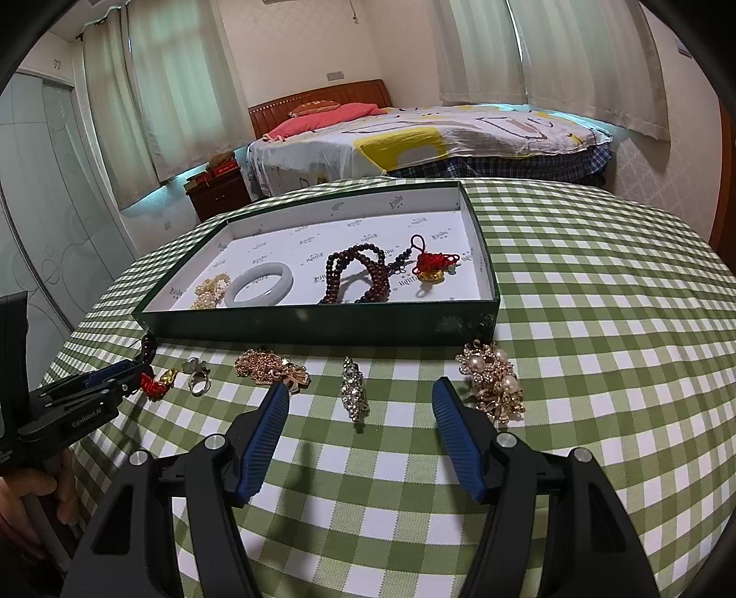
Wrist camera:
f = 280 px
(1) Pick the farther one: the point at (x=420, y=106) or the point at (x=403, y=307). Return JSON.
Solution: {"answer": "point at (x=420, y=106)"}
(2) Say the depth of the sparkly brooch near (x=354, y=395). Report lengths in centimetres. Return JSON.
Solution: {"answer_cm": 14.3}
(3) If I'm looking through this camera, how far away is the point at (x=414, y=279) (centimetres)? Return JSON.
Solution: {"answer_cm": 21.5}
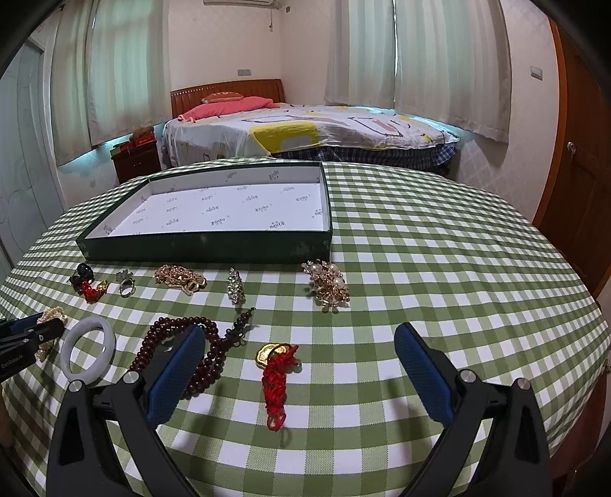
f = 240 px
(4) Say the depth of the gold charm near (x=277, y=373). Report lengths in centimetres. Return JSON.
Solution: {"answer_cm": 12.6}
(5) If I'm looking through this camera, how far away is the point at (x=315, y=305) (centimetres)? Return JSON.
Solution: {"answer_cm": 17.5}
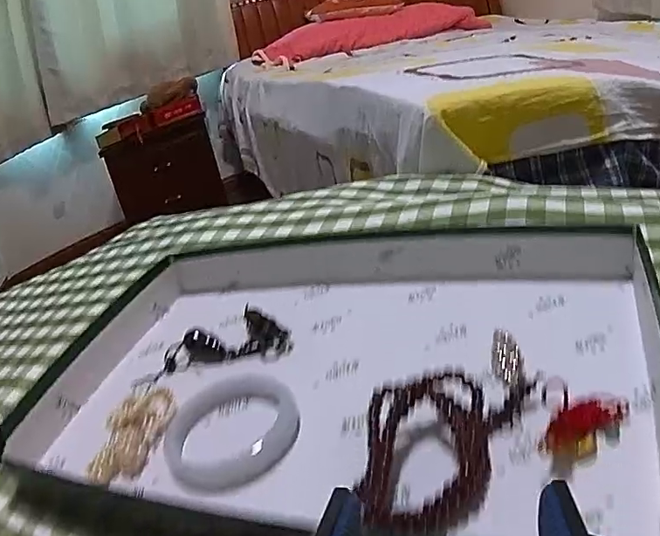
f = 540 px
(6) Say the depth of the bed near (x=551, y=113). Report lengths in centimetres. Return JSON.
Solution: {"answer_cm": 55.4}
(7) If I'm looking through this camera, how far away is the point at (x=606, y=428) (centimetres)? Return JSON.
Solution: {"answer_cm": 18.6}
